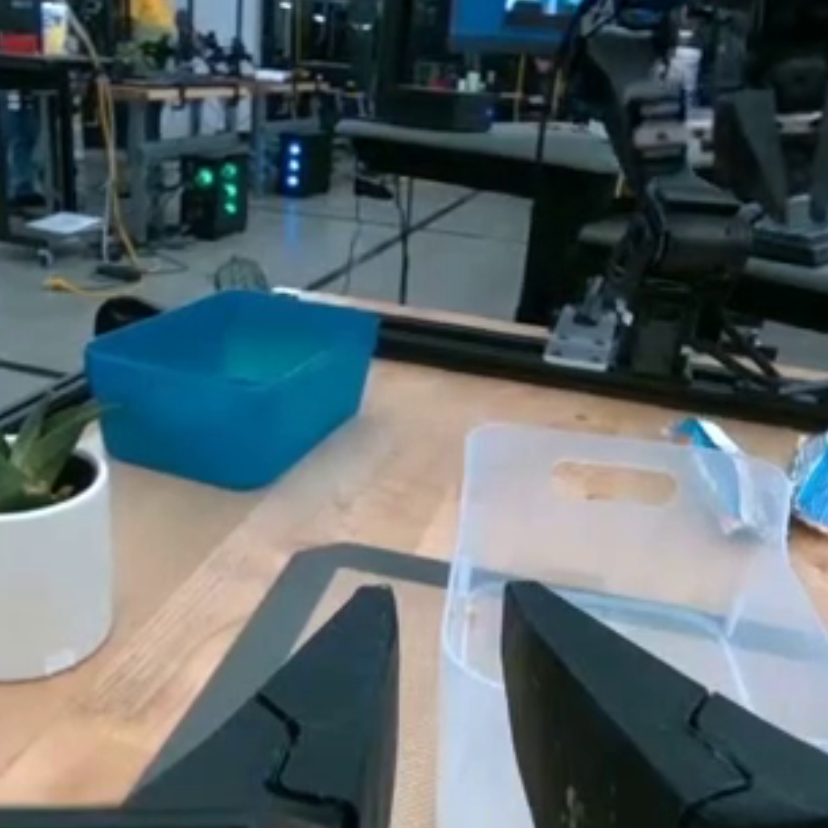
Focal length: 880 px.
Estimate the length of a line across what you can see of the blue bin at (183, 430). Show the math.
Actual size: about 18.1 cm
Edges: (88, 363), (355, 410)
Size in pixels = sqrt((355 - 88)^2 + (410 - 363)^2) = 271 px
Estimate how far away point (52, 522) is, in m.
0.328
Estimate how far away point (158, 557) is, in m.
0.441
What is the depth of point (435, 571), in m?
0.446
